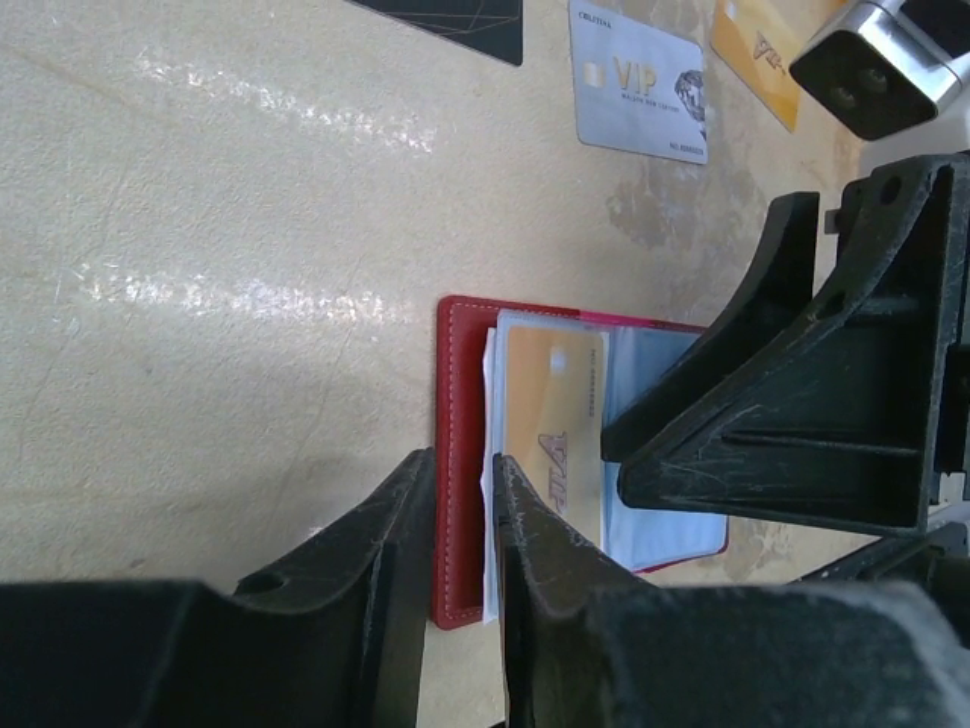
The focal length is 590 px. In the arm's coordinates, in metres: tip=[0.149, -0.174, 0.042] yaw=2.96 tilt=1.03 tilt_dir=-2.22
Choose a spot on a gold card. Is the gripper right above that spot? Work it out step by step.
Gold card: at (553, 364)
Spot straight below the gripper: (397, 453)
Error right in the image ≈ 0.055 m
Error up in the image ≈ 0.028 m
Image right, in the arm's axes = (cos(yaw), sin(yaw)) = (cos(2.96), sin(2.96)) = (-0.984, 0.181)
Image up, in the arm's axes = (-sin(yaw), cos(yaw)) = (-0.181, -0.984)
Move = error right * image right + error up * image up = 0.055 * (-0.984, 0.181) + 0.028 * (-0.181, -0.984) = (-0.059, -0.018) m
Target = tip + move = (0.149, -0.174) + (-0.059, -0.018) = (0.090, -0.192) m
Distance to move = sqrt((-0.059)^2 + (-0.018)^2) = 0.062 m
Lined up (within 0.02 m)? 0.062 >= 0.02, so no
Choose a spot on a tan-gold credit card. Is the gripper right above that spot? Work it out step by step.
Tan-gold credit card: at (752, 37)
Spot straight below the gripper: (397, 453)
Error right in the image ≈ 0.198 m
Error up in the image ≈ 0.199 m
Image right, in the arm's axes = (cos(yaw), sin(yaw)) = (cos(2.96), sin(2.96)) = (-0.984, 0.181)
Image up, in the arm's axes = (-sin(yaw), cos(yaw)) = (-0.181, -0.984)
Move = error right * image right + error up * image up = 0.198 * (-0.984, 0.181) + 0.199 * (-0.181, -0.984) = (-0.231, -0.160) m
Target = tip + move = (0.149, -0.174) + (-0.231, -0.160) = (-0.082, -0.334) m
Distance to move = sqrt((-0.231)^2 + (-0.160)^2) = 0.281 m
Lined up (within 0.02 m)? 0.281 >= 0.02, so no
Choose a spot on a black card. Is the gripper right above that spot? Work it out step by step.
Black card: at (487, 26)
Spot straight below the gripper: (397, 453)
Error right in the image ≈ 0.029 m
Error up in the image ≈ 0.140 m
Image right, in the arm's axes = (cos(yaw), sin(yaw)) = (cos(2.96), sin(2.96)) = (-0.984, 0.181)
Image up, in the arm's axes = (-sin(yaw), cos(yaw)) = (-0.181, -0.984)
Move = error right * image right + error up * image up = 0.029 * (-0.984, 0.181) + 0.140 * (-0.181, -0.984) = (-0.054, -0.133) m
Target = tip + move = (0.149, -0.174) + (-0.054, -0.133) = (0.095, -0.307) m
Distance to move = sqrt((-0.054)^2 + (-0.133)^2) = 0.144 m
Lined up (within 0.02 m)? 0.144 >= 0.02, so no
